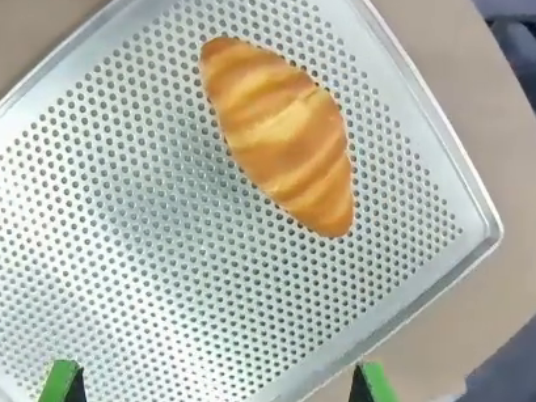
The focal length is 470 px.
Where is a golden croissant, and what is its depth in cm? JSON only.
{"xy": [281, 135], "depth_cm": 25.8}
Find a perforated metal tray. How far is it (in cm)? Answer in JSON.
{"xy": [125, 307], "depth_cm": 33.2}
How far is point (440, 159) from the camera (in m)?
0.316
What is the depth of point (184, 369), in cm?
34.7
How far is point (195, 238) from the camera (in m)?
0.322
